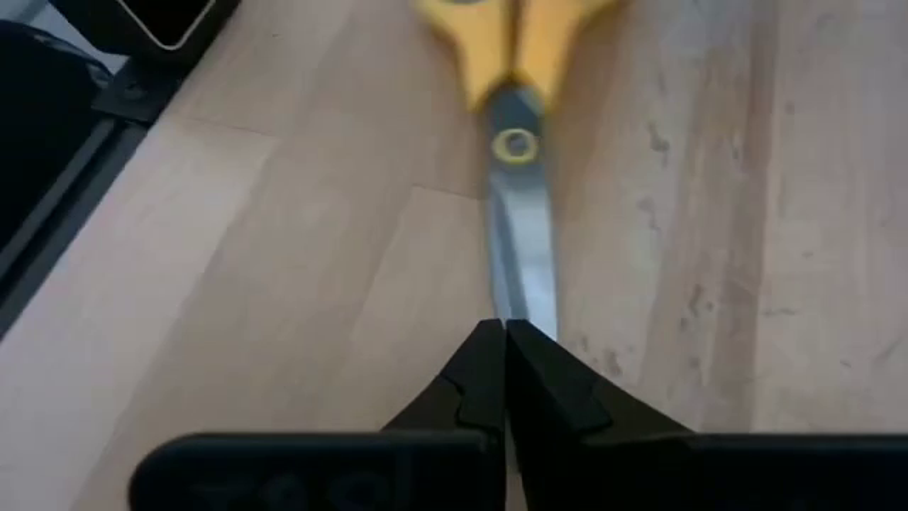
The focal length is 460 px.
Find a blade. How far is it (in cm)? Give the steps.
Position in the image: (521, 247)
Edge pixels: (489, 216), (551, 212)
Span in the image = sqrt((551 - 489)^2 + (216 - 212)^2) = 62 px
Actual span: about 1.6 cm
Depth = focal length * actual span / span in the image = 460 * 1.6 / 62 = 11.9 cm
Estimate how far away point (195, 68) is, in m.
0.150
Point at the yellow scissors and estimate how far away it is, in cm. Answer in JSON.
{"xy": [508, 75], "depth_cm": 13.2}
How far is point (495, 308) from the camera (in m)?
0.112
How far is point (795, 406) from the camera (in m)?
0.100
